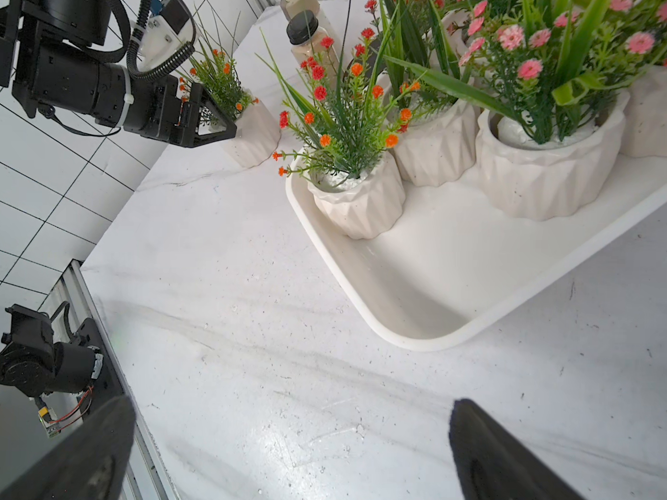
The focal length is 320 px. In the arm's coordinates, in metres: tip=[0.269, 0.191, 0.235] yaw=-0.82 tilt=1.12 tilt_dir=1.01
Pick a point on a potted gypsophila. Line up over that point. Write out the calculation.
Potted gypsophila: pixel (665, 107)
Spot straight below the gripper: (422, 445)
Offset right in the picture ≈ 0.208 m
Offset up in the picture ≈ 0.176 m
Picture right, in the arm's axes = (cos(yaw), sin(yaw)) = (cos(-0.82), sin(-0.82)) = (0.682, -0.731)
Picture up, in the arm's axes = (-sin(yaw), cos(yaw)) = (0.731, 0.682)
Move = offset right × picture right + offset up × picture up = 0.208 × (0.682, -0.731) + 0.176 × (0.731, 0.682) = (0.271, -0.032) m
Target = tip + move = (0.269, 0.191) + (0.271, -0.032) = (0.540, 0.159) m
Length of the move = √(0.271² + (-0.032)²) = 0.273 m
Lined up before the move (within 0.02 m)? 0.273 ≥ 0.02, so no
